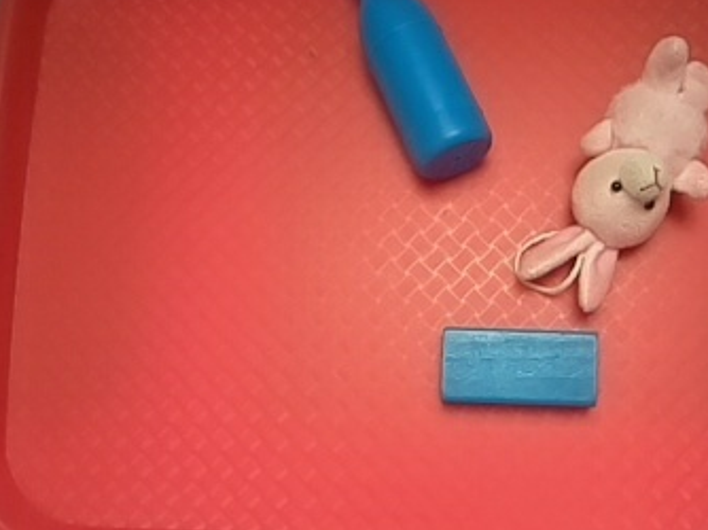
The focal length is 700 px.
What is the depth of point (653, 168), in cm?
26.5
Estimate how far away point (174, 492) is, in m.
0.293
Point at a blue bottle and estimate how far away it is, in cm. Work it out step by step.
Pixel: (420, 64)
Opposite edges: (372, 71), (442, 36)
Span in the image = √((442 - 372)² + (71 - 36)²) = 78 px
Physical span ≈ 3.2 cm
Depth = focal length × physical span / span in the image = 700 × 3.2 / 78 = 28.7 cm
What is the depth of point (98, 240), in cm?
30.5
